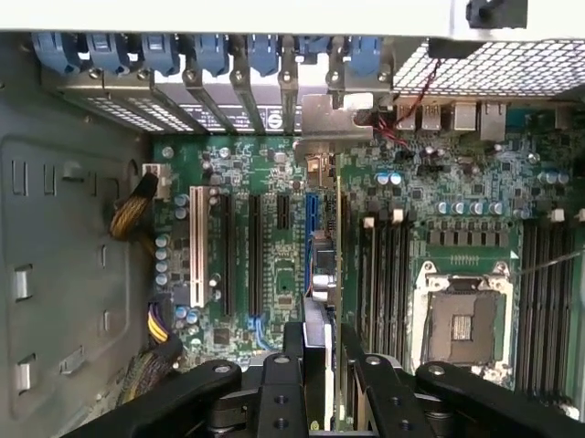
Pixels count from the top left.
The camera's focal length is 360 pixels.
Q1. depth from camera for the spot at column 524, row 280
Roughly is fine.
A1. Somewhere near 27 centimetres.

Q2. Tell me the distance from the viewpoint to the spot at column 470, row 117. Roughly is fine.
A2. Roughly 23 centimetres from the viewpoint.

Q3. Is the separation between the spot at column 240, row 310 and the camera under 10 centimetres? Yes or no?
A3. no

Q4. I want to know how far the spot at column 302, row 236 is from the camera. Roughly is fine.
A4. Close to 27 centimetres.

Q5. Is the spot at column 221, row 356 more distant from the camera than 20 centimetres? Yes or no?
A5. yes

